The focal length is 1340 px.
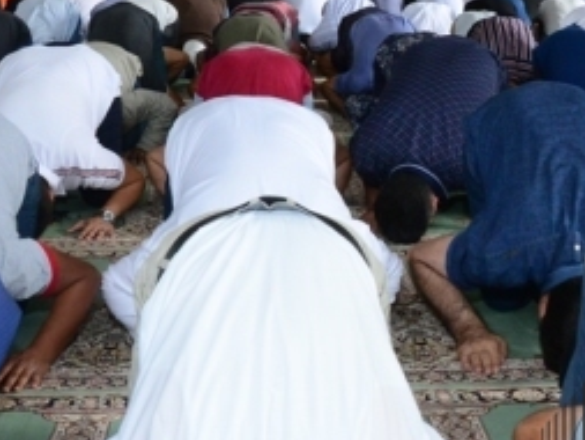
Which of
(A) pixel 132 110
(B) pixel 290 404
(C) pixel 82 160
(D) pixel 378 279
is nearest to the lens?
(B) pixel 290 404

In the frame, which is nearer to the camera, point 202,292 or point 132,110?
point 202,292

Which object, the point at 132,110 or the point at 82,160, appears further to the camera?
the point at 132,110

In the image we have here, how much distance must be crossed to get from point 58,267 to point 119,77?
5.41 feet

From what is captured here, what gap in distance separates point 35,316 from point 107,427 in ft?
2.34

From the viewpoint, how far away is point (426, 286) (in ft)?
9.59

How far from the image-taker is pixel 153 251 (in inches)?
82.8

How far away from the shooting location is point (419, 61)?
3962mm

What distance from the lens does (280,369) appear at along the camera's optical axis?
5.41 ft

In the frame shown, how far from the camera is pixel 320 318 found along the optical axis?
1725 millimetres

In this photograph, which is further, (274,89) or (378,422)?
(274,89)

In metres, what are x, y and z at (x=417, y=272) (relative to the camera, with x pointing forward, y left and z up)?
(2.91, -0.27, -0.11)

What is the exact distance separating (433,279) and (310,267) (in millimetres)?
1131

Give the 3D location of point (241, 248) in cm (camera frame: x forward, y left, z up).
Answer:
(184, 7, -4)

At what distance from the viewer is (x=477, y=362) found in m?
2.75

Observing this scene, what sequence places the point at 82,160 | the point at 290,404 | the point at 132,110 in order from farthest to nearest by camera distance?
the point at 132,110 > the point at 82,160 > the point at 290,404

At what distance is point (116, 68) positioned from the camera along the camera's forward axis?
4534 millimetres

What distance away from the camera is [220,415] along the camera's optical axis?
1608 millimetres

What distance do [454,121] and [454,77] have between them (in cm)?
21

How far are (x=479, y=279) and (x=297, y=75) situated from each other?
1.67 meters

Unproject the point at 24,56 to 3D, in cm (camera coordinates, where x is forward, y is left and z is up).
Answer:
(401, 78, 48)

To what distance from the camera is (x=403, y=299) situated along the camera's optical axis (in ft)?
10.8

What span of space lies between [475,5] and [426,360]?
3.69m
